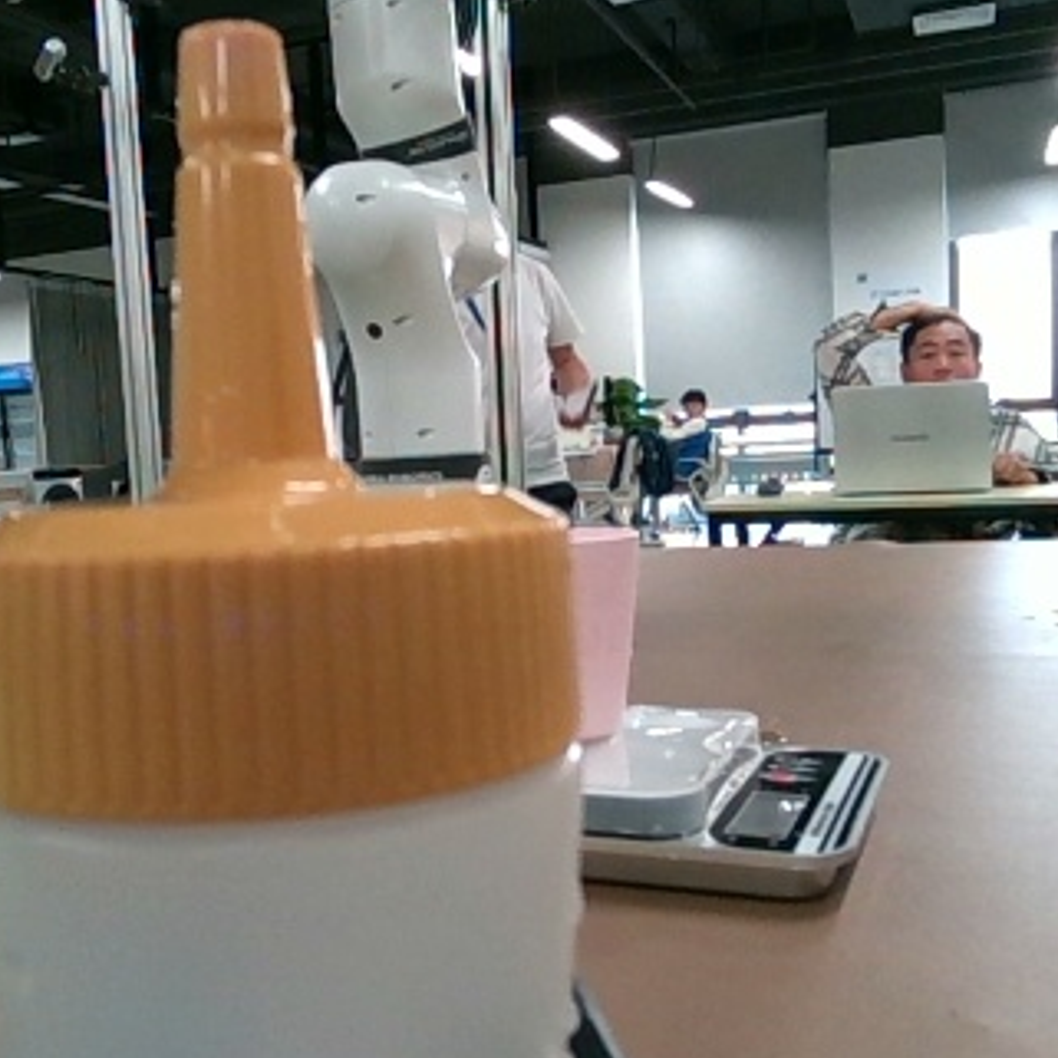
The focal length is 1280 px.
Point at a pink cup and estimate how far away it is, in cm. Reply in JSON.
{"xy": [608, 552], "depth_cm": 50.7}
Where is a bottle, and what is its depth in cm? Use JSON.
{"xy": [265, 706], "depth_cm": 8.9}
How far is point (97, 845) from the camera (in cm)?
9.0
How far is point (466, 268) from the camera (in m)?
1.112
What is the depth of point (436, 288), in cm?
105.2
